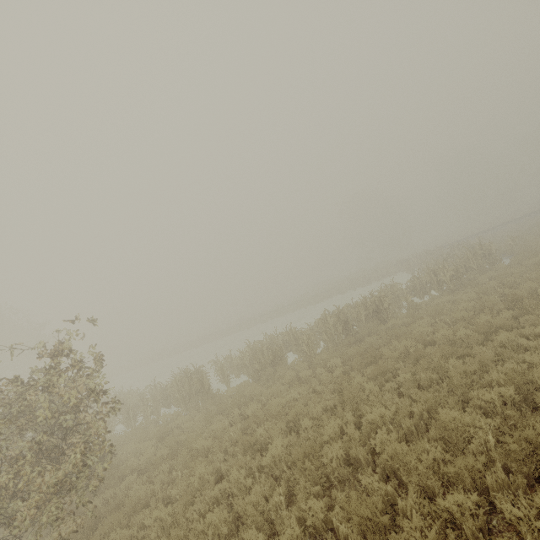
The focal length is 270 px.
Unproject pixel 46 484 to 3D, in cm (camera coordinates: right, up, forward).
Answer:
(-460, -443, 557)

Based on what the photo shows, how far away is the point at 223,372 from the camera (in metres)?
14.6

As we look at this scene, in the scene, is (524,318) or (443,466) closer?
(443,466)

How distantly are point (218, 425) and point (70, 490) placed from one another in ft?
13.8

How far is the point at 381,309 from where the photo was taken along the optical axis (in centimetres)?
1388

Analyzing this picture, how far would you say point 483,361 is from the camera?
268 inches

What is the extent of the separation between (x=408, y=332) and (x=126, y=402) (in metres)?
14.9

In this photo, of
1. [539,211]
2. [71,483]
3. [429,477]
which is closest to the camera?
[429,477]

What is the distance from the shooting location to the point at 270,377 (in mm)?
12453

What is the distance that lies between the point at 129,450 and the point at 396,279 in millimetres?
29895

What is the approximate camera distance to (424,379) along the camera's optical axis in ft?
23.7

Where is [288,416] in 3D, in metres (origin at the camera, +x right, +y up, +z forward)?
(0.51, -4.10, 7.55)

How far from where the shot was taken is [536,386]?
208 inches

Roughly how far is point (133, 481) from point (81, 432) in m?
2.61

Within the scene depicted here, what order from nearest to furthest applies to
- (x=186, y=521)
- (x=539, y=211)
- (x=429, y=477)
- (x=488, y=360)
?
(x=429, y=477)
(x=186, y=521)
(x=488, y=360)
(x=539, y=211)

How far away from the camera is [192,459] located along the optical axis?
27.5ft

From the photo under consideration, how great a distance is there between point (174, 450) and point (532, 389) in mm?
9711

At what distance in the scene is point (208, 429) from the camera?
9.50 meters

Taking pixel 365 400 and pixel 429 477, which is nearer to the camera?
pixel 429 477

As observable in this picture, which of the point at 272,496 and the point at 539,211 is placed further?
the point at 539,211

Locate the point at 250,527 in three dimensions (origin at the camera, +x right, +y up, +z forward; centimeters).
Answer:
(-35, -457, 479)

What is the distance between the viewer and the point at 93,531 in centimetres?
689
